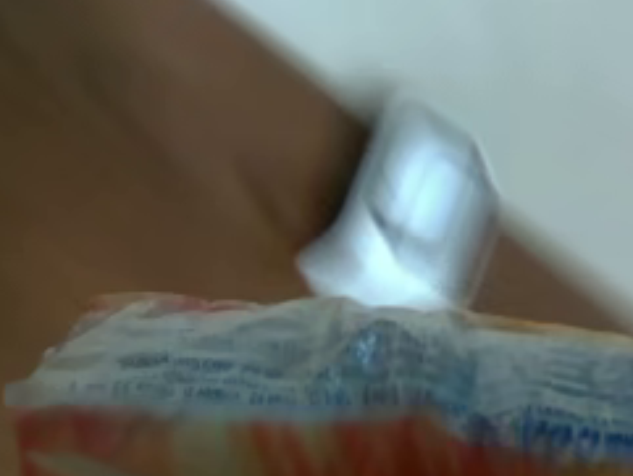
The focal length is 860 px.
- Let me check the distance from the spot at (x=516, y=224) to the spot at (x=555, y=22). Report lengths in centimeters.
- Around 21.7 cm
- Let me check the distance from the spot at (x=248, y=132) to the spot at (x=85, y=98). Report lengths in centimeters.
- Around 11.1 cm
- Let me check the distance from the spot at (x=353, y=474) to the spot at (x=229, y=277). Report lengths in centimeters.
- Around 46.9 cm
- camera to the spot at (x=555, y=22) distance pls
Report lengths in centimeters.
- Around 50.6 cm
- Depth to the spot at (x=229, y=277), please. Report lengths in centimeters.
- Around 53.4 cm
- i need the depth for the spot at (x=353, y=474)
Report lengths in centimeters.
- Around 6.9 cm
